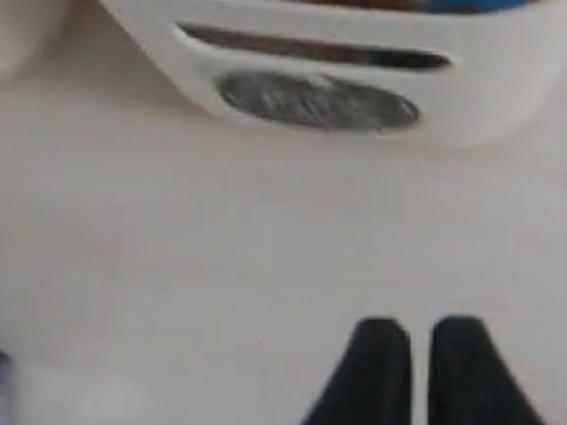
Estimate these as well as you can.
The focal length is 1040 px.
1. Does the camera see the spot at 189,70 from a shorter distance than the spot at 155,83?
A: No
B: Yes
B: Yes
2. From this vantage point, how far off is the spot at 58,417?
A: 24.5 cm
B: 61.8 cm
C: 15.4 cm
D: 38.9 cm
D: 38.9 cm
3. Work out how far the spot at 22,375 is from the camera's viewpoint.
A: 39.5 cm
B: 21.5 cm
A: 39.5 cm
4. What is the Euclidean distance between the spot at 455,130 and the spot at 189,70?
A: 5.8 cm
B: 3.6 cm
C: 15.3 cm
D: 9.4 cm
D: 9.4 cm
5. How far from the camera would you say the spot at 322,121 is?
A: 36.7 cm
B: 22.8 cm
A: 36.7 cm
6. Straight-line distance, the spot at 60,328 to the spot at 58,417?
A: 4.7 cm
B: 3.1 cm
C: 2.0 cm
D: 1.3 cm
B: 3.1 cm
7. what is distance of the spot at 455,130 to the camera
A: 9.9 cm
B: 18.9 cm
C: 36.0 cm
C: 36.0 cm
